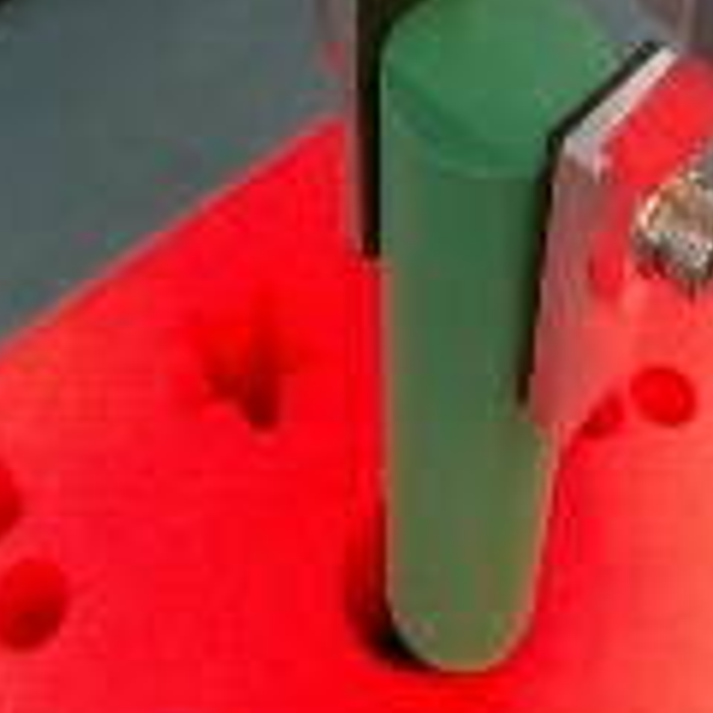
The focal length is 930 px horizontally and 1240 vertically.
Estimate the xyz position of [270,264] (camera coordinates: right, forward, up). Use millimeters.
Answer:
(-23, 259, 18)

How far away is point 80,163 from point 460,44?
0.834 ft

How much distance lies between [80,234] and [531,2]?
0.236 m

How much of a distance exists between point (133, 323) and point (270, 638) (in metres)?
0.080

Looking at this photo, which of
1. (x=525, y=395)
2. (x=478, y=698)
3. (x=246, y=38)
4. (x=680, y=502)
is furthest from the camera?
(x=246, y=38)

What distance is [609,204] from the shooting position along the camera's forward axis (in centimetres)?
10.7

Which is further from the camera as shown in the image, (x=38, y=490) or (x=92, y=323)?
(x=92, y=323)

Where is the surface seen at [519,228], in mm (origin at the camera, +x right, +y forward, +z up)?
(21, 121, 12)

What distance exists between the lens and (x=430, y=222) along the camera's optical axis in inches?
4.88

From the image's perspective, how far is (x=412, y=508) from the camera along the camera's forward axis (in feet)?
0.527

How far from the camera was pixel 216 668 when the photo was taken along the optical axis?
20.1cm

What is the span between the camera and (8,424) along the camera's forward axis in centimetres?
23.5

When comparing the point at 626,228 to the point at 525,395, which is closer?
the point at 626,228

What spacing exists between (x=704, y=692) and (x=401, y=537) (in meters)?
0.077

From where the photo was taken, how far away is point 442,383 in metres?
0.139

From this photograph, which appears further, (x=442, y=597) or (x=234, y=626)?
(x=234, y=626)

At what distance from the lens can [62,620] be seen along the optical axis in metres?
0.224

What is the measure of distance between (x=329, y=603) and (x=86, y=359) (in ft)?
0.275

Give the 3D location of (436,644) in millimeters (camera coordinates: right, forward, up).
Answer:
(16, 181, -43)

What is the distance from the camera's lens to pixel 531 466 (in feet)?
0.496

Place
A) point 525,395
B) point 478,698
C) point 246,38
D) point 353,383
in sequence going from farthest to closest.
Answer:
point 246,38
point 353,383
point 478,698
point 525,395

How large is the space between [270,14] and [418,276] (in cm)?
28.2

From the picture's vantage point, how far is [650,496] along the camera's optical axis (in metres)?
0.218
